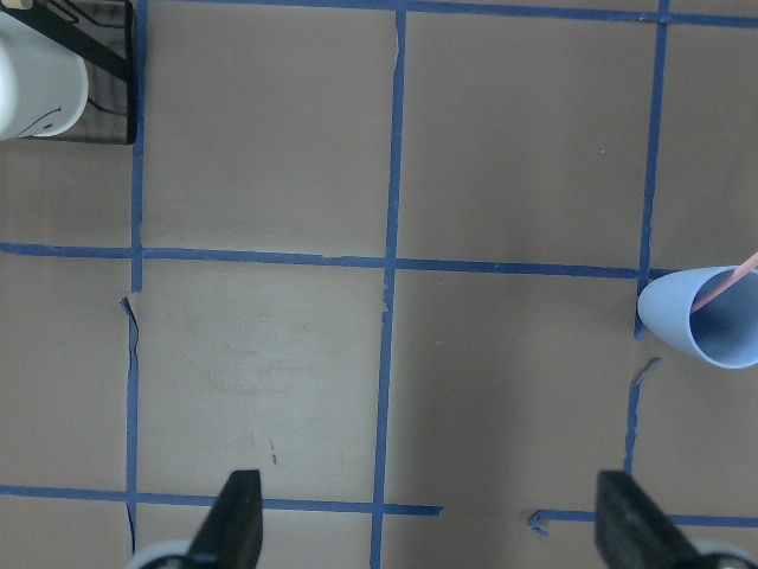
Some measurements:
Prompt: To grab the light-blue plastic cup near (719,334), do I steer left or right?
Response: Right, judging by the image.

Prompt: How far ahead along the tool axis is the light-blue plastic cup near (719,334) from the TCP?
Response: 32.1 cm.

